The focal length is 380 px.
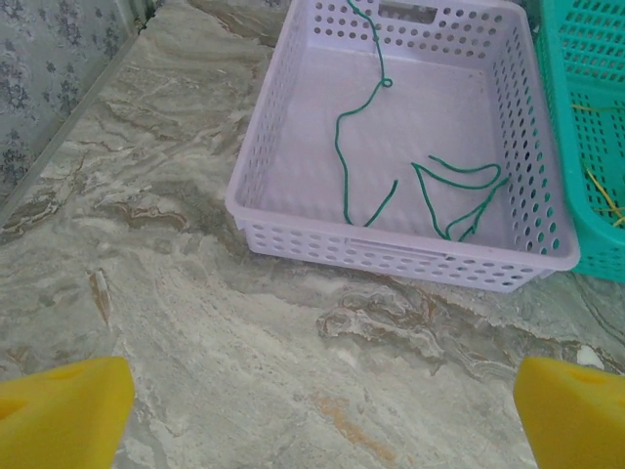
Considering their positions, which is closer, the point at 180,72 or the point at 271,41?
the point at 180,72

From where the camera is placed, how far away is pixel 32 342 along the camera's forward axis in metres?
0.294

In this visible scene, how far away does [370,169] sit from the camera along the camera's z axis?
0.396m

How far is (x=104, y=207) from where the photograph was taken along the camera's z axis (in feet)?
1.176

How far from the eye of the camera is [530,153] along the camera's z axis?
349mm

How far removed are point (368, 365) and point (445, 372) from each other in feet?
0.201

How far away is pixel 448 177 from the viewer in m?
0.397

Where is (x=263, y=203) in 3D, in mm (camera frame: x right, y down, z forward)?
(-52, -30, 366)

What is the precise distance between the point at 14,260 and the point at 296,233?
9.84 inches

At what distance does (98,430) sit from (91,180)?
1.158ft

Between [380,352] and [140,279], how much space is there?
8.24 inches

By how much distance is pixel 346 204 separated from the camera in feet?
1.215

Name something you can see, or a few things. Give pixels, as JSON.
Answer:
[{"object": "green cables", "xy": [346, 186]}]

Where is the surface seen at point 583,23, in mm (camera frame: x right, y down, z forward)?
(310, -246, 441)

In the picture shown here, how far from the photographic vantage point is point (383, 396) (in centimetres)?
28.9

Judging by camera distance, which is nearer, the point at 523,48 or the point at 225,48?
the point at 523,48

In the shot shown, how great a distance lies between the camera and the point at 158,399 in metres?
0.279

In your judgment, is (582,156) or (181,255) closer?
(181,255)
